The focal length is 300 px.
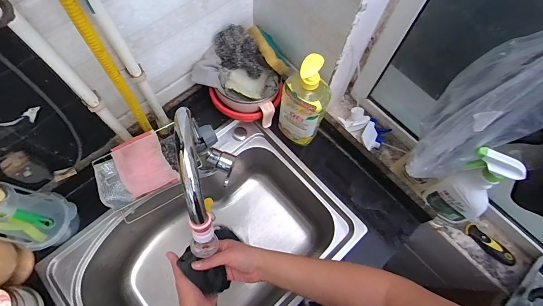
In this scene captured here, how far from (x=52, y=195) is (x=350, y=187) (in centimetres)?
78.1

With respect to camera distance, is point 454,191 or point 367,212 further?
point 367,212

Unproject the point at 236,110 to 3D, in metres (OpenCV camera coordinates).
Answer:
(-0.082, -0.099, 0.703)

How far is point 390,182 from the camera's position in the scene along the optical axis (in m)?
0.69

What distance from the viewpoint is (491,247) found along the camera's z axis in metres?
0.67

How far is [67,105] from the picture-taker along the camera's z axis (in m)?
0.52

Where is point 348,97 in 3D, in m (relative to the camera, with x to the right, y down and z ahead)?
(0.205, -0.149, 0.808)

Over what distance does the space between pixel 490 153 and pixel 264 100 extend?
43.5 centimetres

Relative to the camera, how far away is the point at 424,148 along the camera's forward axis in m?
0.55

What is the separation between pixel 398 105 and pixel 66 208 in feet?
2.71

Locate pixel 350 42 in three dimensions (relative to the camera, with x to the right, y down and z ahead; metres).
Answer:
(0.148, -0.206, 0.564)

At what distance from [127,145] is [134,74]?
5.15 inches

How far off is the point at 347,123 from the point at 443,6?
39.4cm

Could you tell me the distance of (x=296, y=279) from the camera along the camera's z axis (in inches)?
18.40

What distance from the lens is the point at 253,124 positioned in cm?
76.2

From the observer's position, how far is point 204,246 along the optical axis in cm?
43.9

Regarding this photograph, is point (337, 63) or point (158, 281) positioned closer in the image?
point (337, 63)

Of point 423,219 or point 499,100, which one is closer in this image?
point 499,100

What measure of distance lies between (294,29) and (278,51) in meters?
0.10

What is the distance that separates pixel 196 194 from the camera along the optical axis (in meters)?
0.38

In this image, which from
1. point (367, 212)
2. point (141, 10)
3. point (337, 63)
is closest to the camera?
point (141, 10)

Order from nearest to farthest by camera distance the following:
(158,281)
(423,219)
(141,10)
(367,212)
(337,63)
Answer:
(141,10), (337,63), (423,219), (158,281), (367,212)

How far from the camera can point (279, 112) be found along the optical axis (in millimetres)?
699
